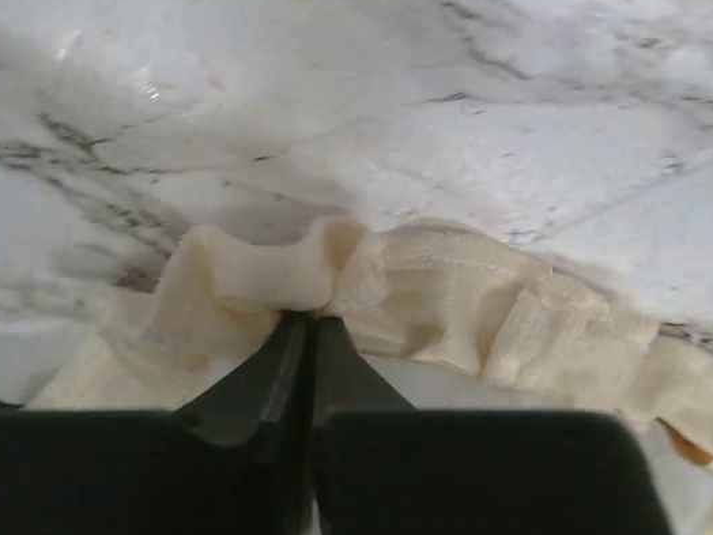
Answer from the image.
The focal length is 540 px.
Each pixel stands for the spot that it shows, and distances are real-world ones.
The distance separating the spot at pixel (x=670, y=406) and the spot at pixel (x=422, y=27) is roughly 6.1 inches.
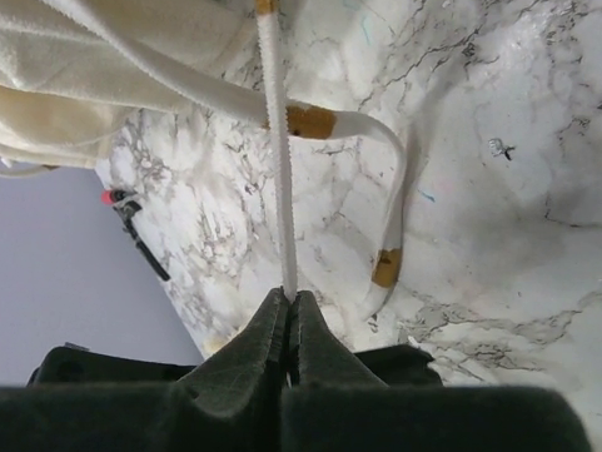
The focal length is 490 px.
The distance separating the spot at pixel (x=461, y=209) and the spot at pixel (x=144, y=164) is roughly 17.7 inches.
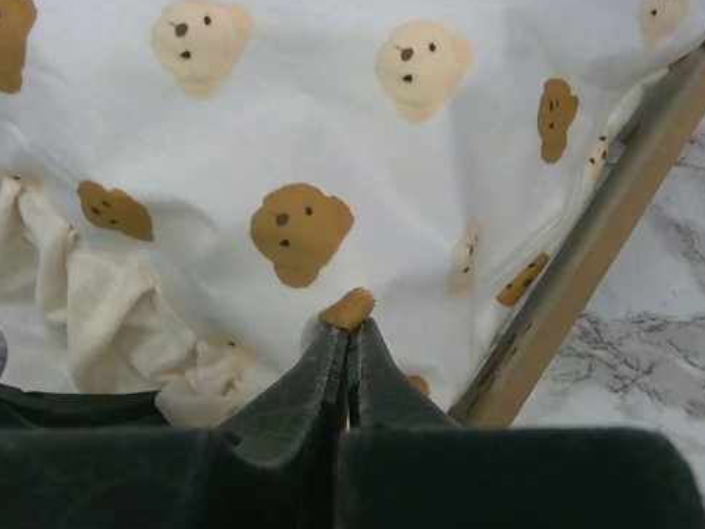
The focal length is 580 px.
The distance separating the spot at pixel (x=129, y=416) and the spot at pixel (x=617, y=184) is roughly 9.8 inches.
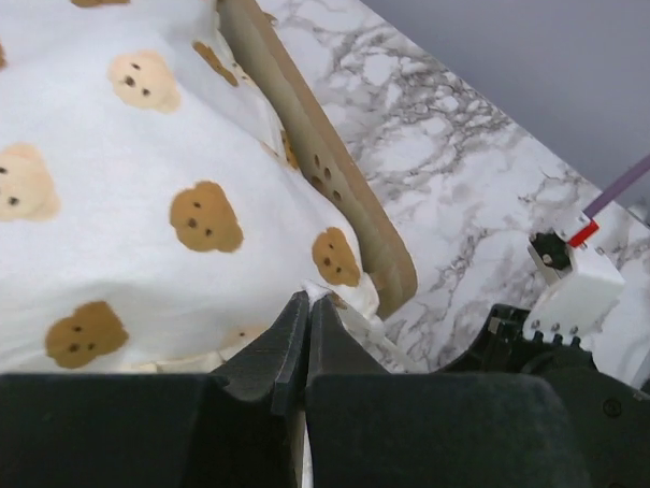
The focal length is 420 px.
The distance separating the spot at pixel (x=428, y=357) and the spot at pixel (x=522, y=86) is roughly 14.2 inches.
